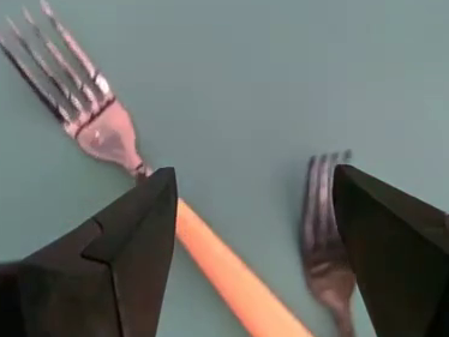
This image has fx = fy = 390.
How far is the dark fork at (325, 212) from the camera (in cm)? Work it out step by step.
Real span ≈ 7.2 cm
Edge pixels: (324, 153), (329, 309)
Span in the image = √((329 - 324)² + (309 - 153)²) = 156 px
Depth = focal length · real span / span in the image = 390 · 7.2 / 156 = 18.0 cm
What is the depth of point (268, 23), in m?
0.191
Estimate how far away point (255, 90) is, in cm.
18.5
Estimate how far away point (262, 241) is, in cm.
17.6
